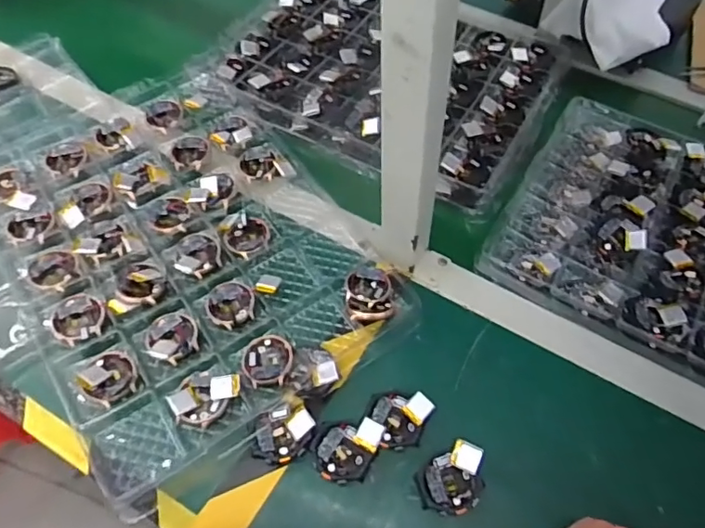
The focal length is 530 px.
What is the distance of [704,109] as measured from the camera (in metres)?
0.66

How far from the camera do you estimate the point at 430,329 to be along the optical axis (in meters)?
0.52

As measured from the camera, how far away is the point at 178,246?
1.835 feet

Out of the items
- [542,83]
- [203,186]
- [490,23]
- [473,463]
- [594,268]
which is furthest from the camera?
[490,23]

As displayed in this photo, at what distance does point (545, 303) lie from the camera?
20.61 inches

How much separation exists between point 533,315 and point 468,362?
8.3 centimetres

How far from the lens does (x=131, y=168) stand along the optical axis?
0.62 metres

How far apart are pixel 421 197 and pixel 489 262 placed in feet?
0.45

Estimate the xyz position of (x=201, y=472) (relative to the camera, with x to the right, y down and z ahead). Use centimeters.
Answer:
(-12.1, 17.0, 45.9)

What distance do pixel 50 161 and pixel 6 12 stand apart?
2.581 ft

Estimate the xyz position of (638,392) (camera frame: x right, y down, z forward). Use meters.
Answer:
(0.267, 0.119, 0.474)

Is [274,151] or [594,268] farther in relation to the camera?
[274,151]

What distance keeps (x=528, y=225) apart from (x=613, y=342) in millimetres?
158

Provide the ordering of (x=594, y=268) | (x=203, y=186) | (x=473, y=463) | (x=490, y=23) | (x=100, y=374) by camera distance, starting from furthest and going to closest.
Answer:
(x=490, y=23) > (x=203, y=186) > (x=594, y=268) > (x=100, y=374) > (x=473, y=463)

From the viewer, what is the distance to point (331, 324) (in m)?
0.52

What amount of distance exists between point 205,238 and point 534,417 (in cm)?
36.7

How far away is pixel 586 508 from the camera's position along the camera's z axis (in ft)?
1.42

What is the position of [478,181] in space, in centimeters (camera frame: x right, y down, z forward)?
(14.9, -9.7, 60.8)

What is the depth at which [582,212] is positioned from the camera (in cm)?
57.5

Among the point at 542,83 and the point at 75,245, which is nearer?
the point at 75,245

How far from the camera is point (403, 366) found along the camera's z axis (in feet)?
1.65

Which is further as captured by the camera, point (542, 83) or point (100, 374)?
point (542, 83)

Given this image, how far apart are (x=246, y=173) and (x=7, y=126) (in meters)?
0.32
